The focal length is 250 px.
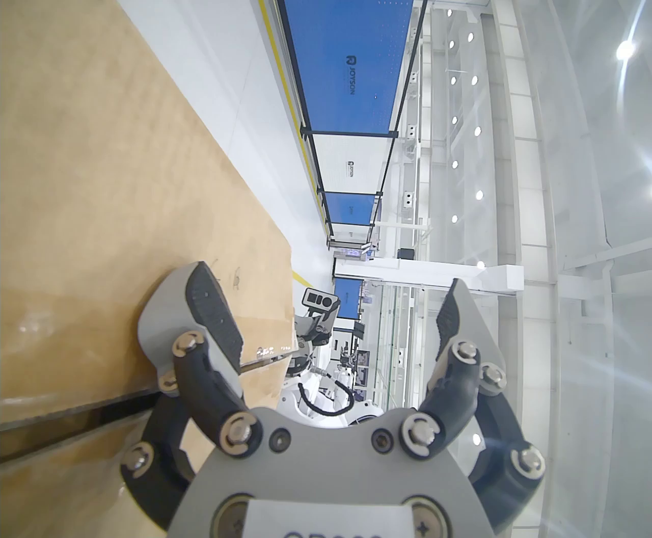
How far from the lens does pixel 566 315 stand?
4.710 m

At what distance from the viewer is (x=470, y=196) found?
250.82 inches

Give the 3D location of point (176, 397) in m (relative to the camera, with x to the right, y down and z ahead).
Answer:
(-0.052, 0.043, 0.078)

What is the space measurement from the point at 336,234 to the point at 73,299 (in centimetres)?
638.6

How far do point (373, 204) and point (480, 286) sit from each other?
3.844 m

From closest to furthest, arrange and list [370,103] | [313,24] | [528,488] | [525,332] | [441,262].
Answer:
[528,488], [313,24], [370,103], [525,332], [441,262]

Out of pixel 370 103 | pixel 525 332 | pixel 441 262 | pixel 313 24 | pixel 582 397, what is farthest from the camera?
pixel 441 262

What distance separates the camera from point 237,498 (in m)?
0.052

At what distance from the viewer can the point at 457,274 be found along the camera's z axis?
21.101 ft

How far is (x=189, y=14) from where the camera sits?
1005mm

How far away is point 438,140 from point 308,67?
6.007 meters

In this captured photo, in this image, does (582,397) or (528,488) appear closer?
(528,488)

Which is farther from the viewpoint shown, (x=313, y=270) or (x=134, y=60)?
(x=313, y=270)

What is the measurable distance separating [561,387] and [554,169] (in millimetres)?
4522

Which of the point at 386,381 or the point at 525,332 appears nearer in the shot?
the point at 525,332

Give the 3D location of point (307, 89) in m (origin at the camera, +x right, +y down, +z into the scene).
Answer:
(-0.248, -1.806, 2.381)

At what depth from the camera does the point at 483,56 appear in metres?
5.737

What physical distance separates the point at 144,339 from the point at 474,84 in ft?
28.059

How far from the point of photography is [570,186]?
14.556 ft

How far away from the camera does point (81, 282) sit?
0.208 ft

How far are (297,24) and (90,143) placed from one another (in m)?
2.569

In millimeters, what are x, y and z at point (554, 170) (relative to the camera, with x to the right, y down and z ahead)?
(4610, -2049, 4763)

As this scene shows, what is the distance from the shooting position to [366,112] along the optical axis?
2.555 m
